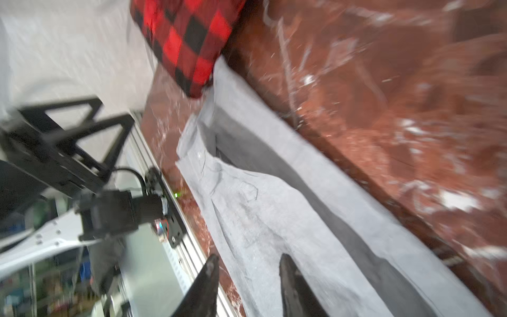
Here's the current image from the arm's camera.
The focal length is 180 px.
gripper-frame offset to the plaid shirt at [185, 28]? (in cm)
Left by 8.5 cm, up by 13.1 cm, forward by 25.1 cm.
